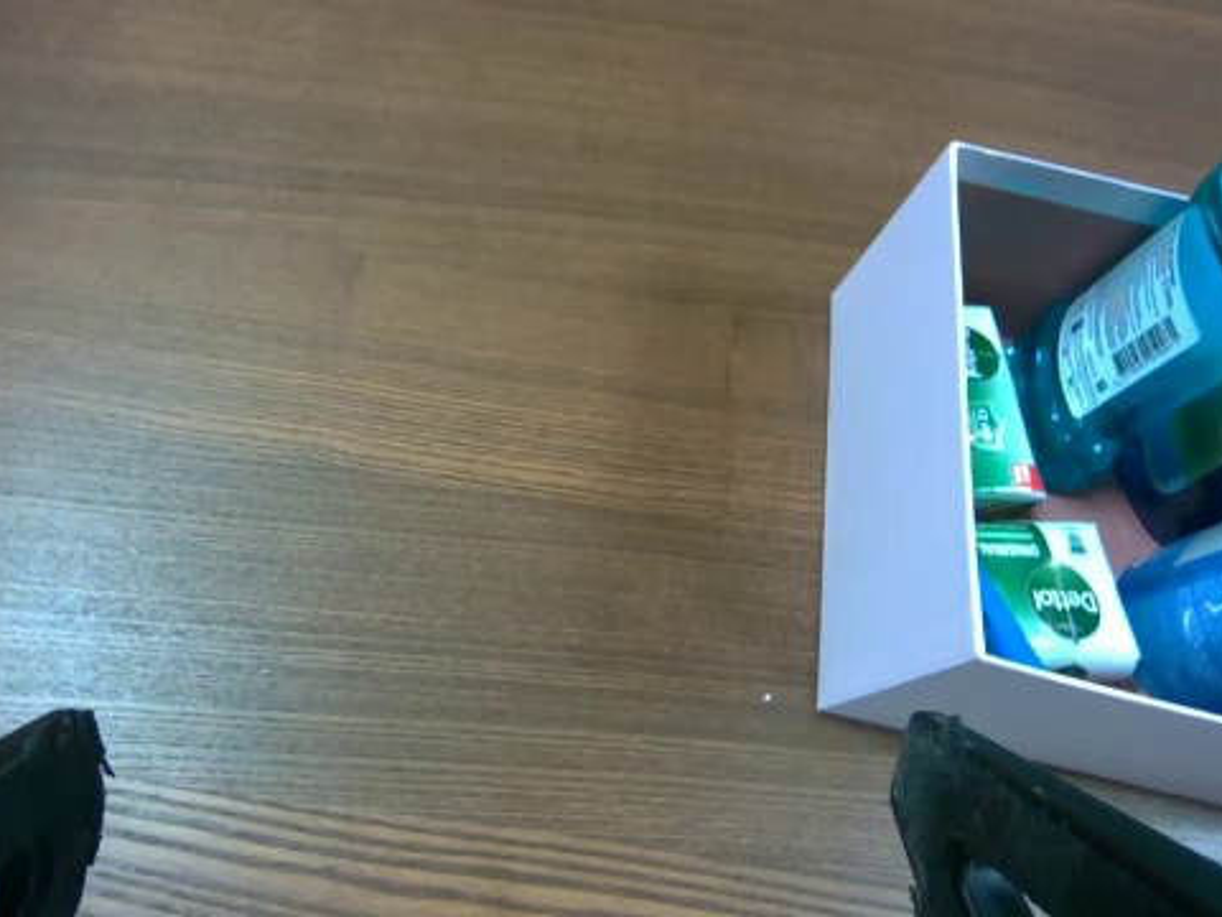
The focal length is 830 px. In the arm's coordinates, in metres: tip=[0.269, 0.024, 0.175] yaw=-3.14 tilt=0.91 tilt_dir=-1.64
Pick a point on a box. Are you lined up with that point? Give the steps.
Box: pixel (1006, 230)
Spot straight below the gripper: (444, 822)
Offset right in the picture: about 0.208 m
Offset up in the picture: about 0.210 m
Picture right, in the arm's axes = (cos(yaw), sin(yaw)) = (cos(-3.14), sin(-3.14)) = (-1.000, -0.002)
Picture up, in the arm's axes = (-sin(yaw), cos(yaw)) = (0.002, -1.000)
Move = offset right * picture right + offset up * picture up = 0.208 * (-1.000, -0.002) + 0.210 * (0.002, -1.000) = (-0.208, -0.210) m
Goal = tip + move = (0.269, 0.024) + (-0.208, -0.210) = (0.061, -0.186) m
Length of the move = sqrt((-0.208)^2 + (-0.210)^2) = 0.296 m
Lined up (within 0.02 m)? 0.296 >= 0.02, so no
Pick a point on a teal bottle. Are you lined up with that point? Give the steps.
Teal bottle: pixel (1190, 327)
Spot straight below the gripper: (444, 822)
Offset right in the picture: about 0.231 m
Offset up in the picture: about 0.144 m
Picture right, in the arm's axes = (cos(yaw), sin(yaw)) = (cos(-3.14), sin(-3.14)) = (-1.000, -0.002)
Picture up, in the arm's axes = (-sin(yaw), cos(yaw)) = (0.002, -1.000)
Move = offset right * picture right + offset up * picture up = 0.231 * (-1.000, -0.002) + 0.144 * (0.002, -1.000) = (-0.231, -0.144) m
Goal = tip + move = (0.269, 0.024) + (-0.231, -0.144) = (0.038, -0.120) m
Length of the move = sqrt((-0.231)^2 + (-0.144)^2) = 0.272 m
Lined up (within 0.02 m)? 0.272 >= 0.02, so no
